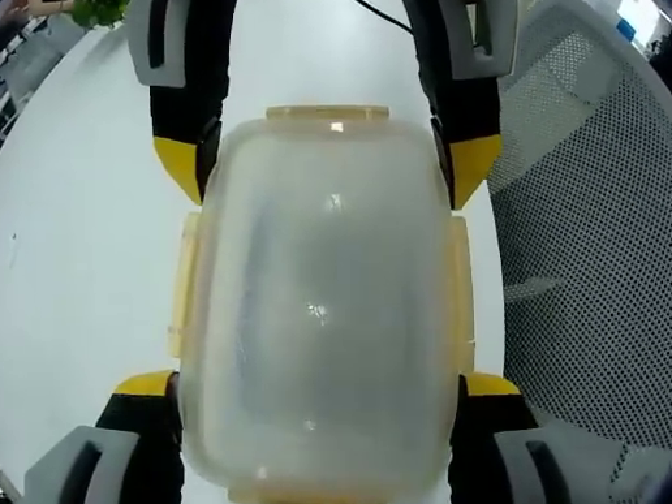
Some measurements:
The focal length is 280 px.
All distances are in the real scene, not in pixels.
Between pixel 156,326 and pixel 120,91, the distance is 39.6 centimetres.
Pixel 483,244 appears at a camera distance of 17.3 centimetres.
Looking at pixel 288,100 and pixel 176,258, the camera sits closer to pixel 176,258.
The estimated depth of pixel 404,76 from the camera is 23.2 centimetres.
The actual distance between pixel 483,244 and pixel 142,166 is close to 31.3 centimetres.
The distance between the lens and pixel 120,91 is 28.4 centimetres.
Looking at pixel 156,326 and pixel 142,166, the camera sits closer to pixel 156,326.
distance from pixel 288,100 to pixel 176,258 is roughly 17.1 centimetres
